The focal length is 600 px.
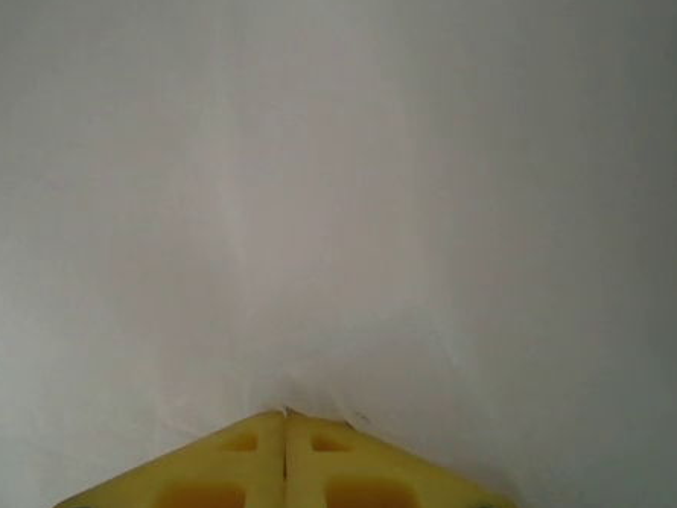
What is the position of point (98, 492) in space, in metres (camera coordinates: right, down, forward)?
(-0.027, 0.027, 0.067)

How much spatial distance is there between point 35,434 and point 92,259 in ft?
0.128

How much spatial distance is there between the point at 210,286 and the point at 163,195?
0.71 inches

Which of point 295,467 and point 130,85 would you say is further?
point 130,85

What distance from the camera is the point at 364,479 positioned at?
0.241ft

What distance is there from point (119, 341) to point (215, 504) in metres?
0.044

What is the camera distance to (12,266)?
10.3 cm

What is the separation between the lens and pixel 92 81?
9.9 centimetres

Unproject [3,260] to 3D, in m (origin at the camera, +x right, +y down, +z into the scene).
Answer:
(-0.061, 0.001, 0.103)

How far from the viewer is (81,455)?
0.115m

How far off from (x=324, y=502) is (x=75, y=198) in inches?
2.67

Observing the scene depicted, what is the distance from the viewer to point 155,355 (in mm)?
107

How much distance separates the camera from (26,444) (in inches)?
4.51

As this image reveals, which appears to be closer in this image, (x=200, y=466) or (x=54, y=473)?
(x=200, y=466)

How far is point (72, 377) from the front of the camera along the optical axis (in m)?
0.108

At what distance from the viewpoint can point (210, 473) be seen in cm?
7.2

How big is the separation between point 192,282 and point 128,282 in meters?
0.011

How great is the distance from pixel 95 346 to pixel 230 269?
0.095 ft

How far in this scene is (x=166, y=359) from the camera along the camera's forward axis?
107mm

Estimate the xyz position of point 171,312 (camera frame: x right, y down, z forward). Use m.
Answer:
(-0.030, 0.010, 0.105)

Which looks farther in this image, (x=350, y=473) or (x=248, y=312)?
(x=248, y=312)
